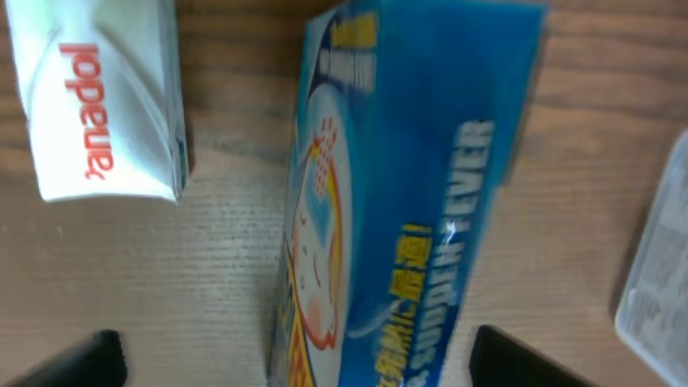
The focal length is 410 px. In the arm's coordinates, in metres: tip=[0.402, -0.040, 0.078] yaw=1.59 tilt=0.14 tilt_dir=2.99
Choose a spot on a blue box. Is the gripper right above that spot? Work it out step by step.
Blue box: at (417, 59)
Spot straight below the gripper: (281, 218)
Error right in the picture ~ 0.018 m
Error up in the picture ~ 0.064 m
Picture right, in the arm's axes = (cos(yaw), sin(yaw)) = (cos(1.59), sin(1.59)) = (-0.019, 1.000)
Picture up, in the arm's axes = (-sin(yaw), cos(yaw)) = (-1.000, -0.019)
Move = error right * picture right + error up * picture up = 0.018 * (-0.019, 1.000) + 0.064 * (-1.000, -0.019) = (-0.064, 0.017) m
Target = tip + move = (0.402, -0.040) + (-0.064, 0.017) = (0.338, -0.023) m
Distance to move = sqrt((-0.064)**2 + 0.017**2) = 0.066 m
Lined up (within 0.02 m)? 0.066 >= 0.02, so no
